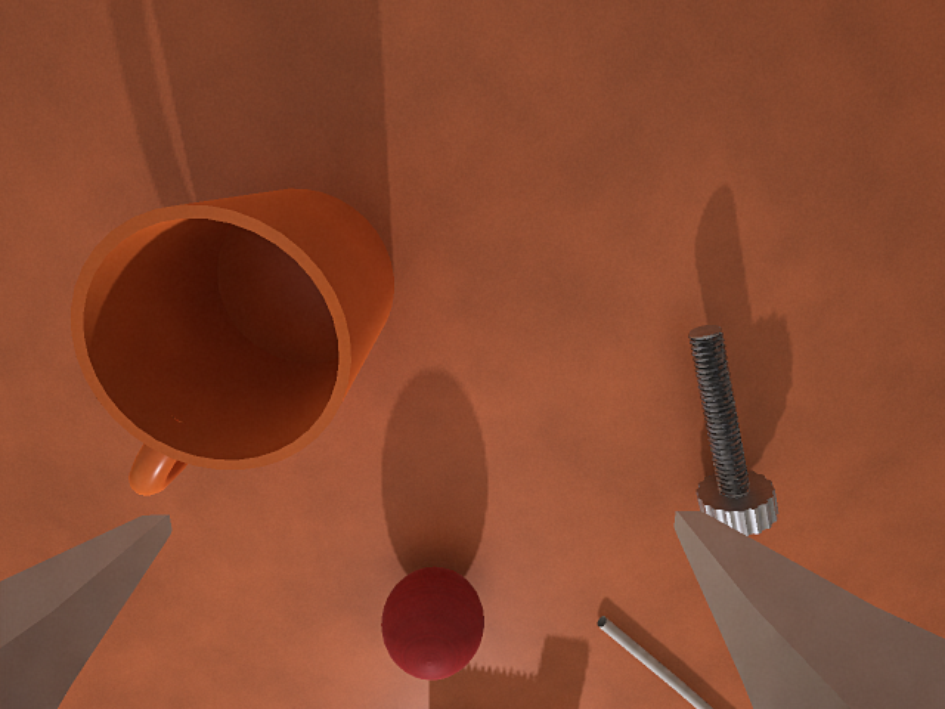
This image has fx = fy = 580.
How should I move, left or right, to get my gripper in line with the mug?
left
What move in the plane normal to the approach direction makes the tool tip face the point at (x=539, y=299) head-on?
right 35 mm; up 16 mm
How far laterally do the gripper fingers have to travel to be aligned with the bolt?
right 110 mm
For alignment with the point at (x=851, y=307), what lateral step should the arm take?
right 154 mm
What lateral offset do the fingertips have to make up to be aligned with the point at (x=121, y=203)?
left 118 mm
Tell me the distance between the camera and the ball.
approximately 221 mm
